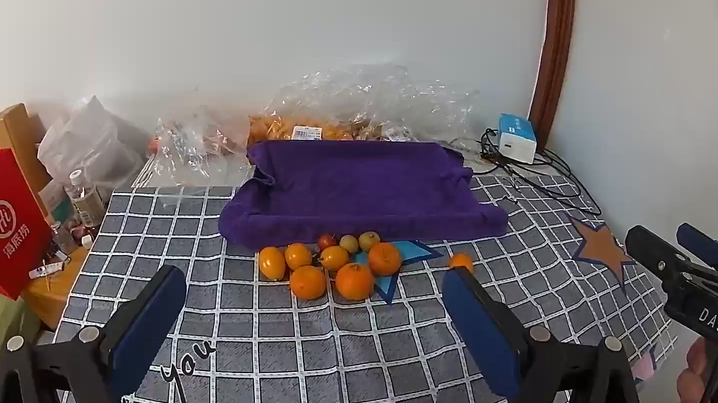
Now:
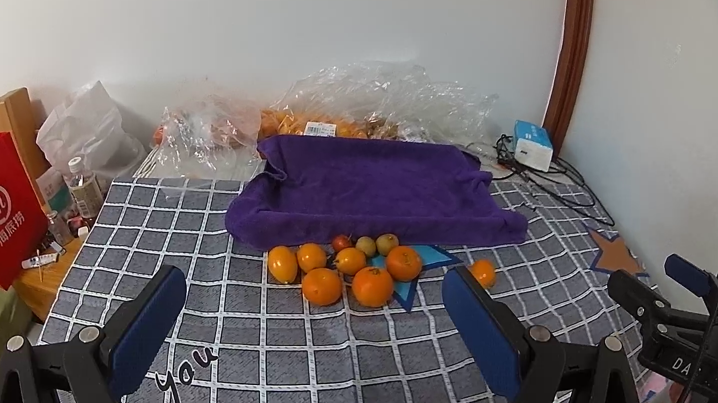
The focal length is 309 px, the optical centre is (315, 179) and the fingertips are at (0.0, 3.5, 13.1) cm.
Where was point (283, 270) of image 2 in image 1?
[272, 269]
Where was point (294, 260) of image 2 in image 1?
[282, 259]
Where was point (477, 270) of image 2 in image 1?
[457, 263]
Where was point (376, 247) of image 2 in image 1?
[358, 245]
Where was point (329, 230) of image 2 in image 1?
[315, 230]
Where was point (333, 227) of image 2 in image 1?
[320, 227]
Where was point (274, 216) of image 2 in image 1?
[264, 219]
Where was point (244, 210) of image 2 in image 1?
[236, 215]
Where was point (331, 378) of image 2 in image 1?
[317, 365]
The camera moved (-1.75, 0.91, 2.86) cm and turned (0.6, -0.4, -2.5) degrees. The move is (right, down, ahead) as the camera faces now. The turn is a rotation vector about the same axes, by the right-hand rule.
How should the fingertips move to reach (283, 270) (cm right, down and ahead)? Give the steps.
In image 1: (272, 269)
Lens distortion: small
With the camera's turn undone = (272, 269) rotated by (-0.6, 0.4, 2.5) degrees = (270, 271)
Parallax in x = 270 - 283 = -13 px
Pixels from centre = 270 - 315 = -45 px
Depth = (focal length * move right - pixels from centre * move ahead) / parallax = (309 * (-1.75) - (-45) * 2.86) / (-13) = (-540.75 - (-128.7)) / (-13) = -412.05 / (-13) = 31.7 cm
Right of the camera ≈ -3.4 cm
Down from the camera ≈ 9.7 cm
From the fingertips = (right, down, depth) - fingertips = (-3.4, 9.7, 31.7) - (0.0, 3.5, 13.1) = (-3.4, 6.2, 18.6) cm
Between the fingers? no
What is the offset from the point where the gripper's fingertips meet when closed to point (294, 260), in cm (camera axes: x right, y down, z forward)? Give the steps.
In image 1: (282, 259)
Lens distortion: too large to triangulate
Estimated depth ≈ 31.5 cm
Right of the camera ≈ -2.2 cm
Down from the camera ≈ 8.5 cm
From the fingertips = (right, down, depth) - fingertips = (-2.2, 8.5, 31.5) - (0.0, 3.5, 13.1) = (-2.2, 5.0, 18.4) cm
Between the fingers? no
